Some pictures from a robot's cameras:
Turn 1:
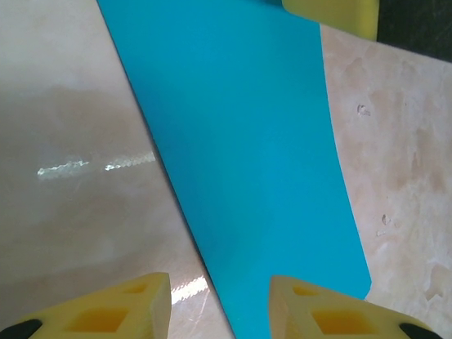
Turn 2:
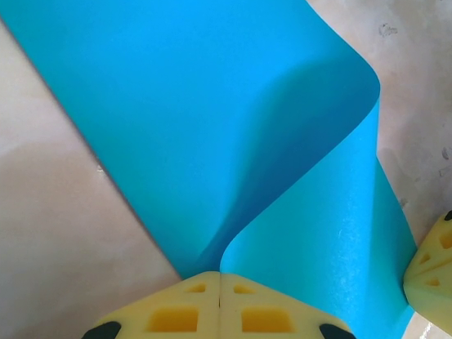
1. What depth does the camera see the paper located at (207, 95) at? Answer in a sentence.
The estimated depth of the paper located at (207, 95) from the camera is 9.7 cm.
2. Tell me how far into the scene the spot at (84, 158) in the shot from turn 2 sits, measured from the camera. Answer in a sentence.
Along the camera's viewing axis, the spot at (84, 158) in the shot from turn 2 is 8.0 cm out.
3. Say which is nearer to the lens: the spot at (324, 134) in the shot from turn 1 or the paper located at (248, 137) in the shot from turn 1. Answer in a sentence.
The nearer to the camera, of the spot at (324, 134) in the shot from turn 1 and the paper located at (248, 137) in the shot from turn 1, is the paper located at (248, 137) in the shot from turn 1.
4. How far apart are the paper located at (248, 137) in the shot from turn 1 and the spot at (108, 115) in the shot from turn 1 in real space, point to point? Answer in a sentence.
From the paper located at (248, 137) in the shot from turn 1 to the spot at (108, 115) in the shot from turn 1 it is 5.8 cm.
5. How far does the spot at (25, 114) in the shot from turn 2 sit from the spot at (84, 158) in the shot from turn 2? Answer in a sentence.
The segment joining the spot at (84, 158) in the shot from turn 2 and the spot at (25, 114) in the shot from turn 2 has a length of 1.6 cm.
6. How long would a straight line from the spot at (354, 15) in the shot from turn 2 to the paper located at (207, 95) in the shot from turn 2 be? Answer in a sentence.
Measured in 3D, the distance from the spot at (354, 15) in the shot from turn 2 to the paper located at (207, 95) in the shot from turn 2 is 8.3 cm.
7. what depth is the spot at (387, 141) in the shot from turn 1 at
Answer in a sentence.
The spot at (387, 141) in the shot from turn 1 sits 20.8 cm from the camera.
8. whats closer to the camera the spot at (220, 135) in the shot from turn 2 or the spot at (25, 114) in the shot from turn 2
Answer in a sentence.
Of the spot at (25, 114) in the shot from turn 2 and the spot at (220, 135) in the shot from turn 2, the one nearer the lens is the spot at (25, 114) in the shot from turn 2.
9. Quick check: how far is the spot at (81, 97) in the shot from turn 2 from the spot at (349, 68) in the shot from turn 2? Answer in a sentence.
Between the spot at (81, 97) in the shot from turn 2 and the spot at (349, 68) in the shot from turn 2, the distance is 10.1 cm.
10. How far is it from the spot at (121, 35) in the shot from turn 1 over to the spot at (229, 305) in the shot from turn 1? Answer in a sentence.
The spot at (121, 35) in the shot from turn 1 and the spot at (229, 305) in the shot from turn 1 are 10.7 cm apart.
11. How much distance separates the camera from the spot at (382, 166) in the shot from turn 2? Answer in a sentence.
The z-distance from the camera to the spot at (382, 166) in the shot from turn 2 is 14.0 cm.
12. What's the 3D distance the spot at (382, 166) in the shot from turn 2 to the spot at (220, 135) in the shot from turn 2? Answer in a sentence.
A straight line from the spot at (382, 166) in the shot from turn 2 to the spot at (220, 135) in the shot from turn 2 would be 8.1 cm long.
